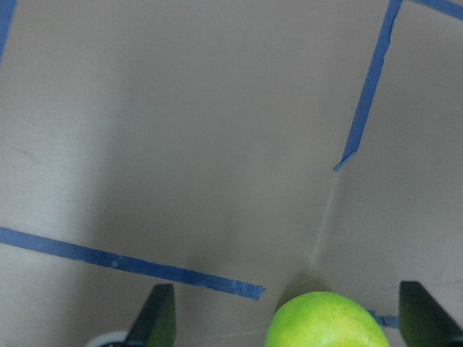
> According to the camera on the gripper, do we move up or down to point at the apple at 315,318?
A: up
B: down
B
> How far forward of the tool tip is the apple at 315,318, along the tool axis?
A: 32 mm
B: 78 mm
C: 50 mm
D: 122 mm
C
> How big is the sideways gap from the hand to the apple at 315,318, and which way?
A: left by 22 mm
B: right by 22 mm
B
